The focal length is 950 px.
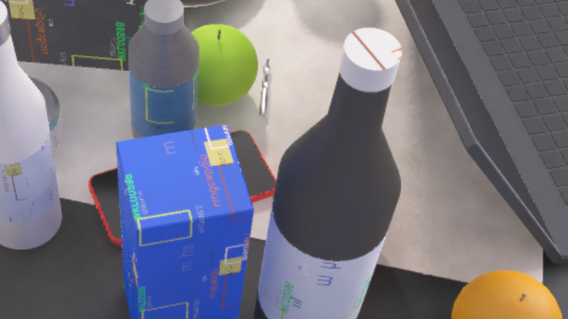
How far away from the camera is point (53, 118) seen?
30.84 inches

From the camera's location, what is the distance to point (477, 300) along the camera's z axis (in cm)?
69.1

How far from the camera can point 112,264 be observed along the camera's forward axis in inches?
29.40

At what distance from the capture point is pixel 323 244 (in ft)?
1.905

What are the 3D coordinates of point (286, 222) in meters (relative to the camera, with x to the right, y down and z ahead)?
(0.001, 0.039, 0.589)

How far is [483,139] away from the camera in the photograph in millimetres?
658

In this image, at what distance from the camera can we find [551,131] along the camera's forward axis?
0.860 metres

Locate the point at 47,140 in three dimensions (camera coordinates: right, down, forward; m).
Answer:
(-0.169, -0.013, 0.674)

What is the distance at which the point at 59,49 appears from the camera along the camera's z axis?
2.779 ft

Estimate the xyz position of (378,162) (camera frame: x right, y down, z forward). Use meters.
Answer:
(0.054, 0.002, 0.552)

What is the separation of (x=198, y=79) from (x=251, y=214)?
263mm

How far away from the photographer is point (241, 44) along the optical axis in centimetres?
81.7

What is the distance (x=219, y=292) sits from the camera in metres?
0.640
